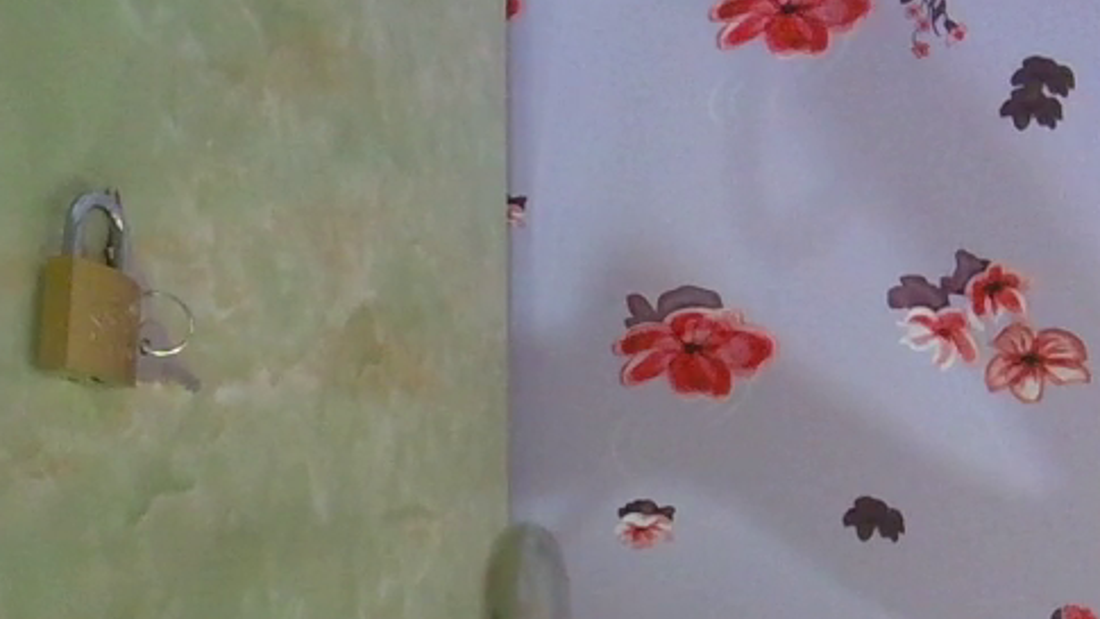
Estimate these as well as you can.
the small brass padlock @ (91, 300) real width (cm): 2.2
